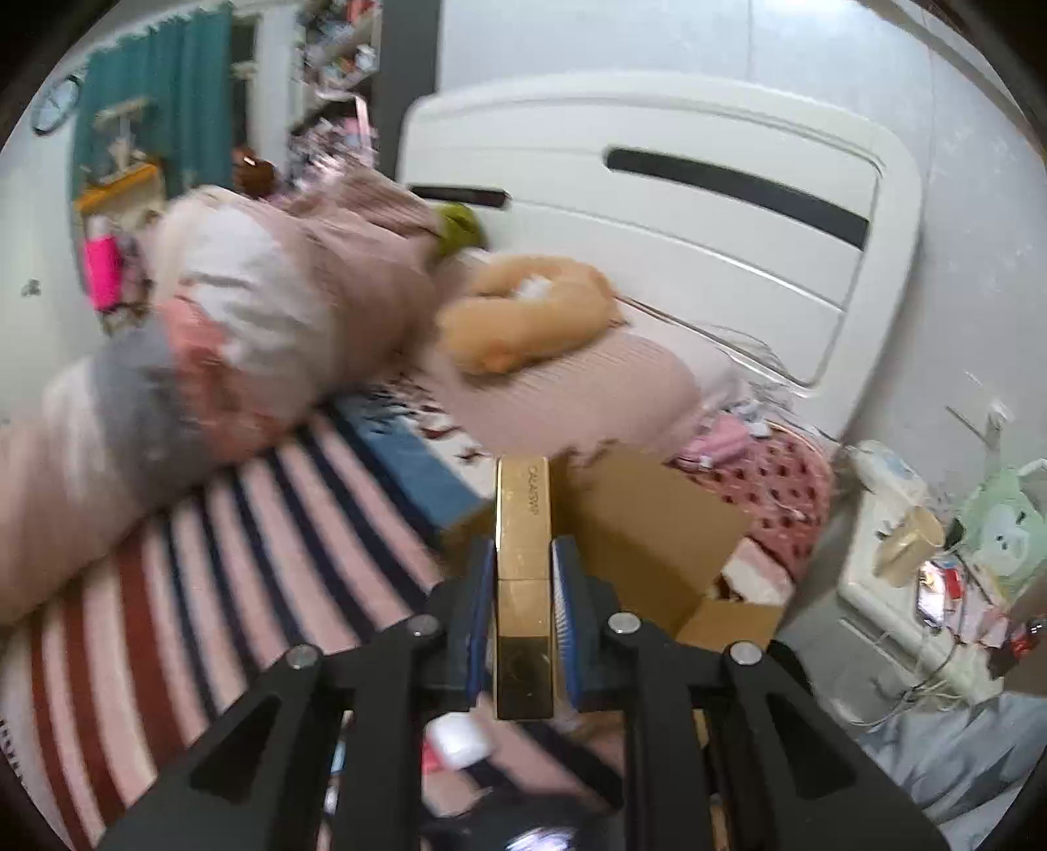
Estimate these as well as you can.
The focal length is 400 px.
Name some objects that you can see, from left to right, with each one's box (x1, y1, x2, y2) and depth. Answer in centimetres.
1. white bed headboard: [398, 72, 922, 437]; 49.1 cm
2. pink pillow: [415, 330, 706, 460]; 51.7 cm
3. orange plush pillow: [436, 255, 621, 374]; 54.7 cm
4. cardboard box: [444, 445, 783, 651]; 32.2 cm

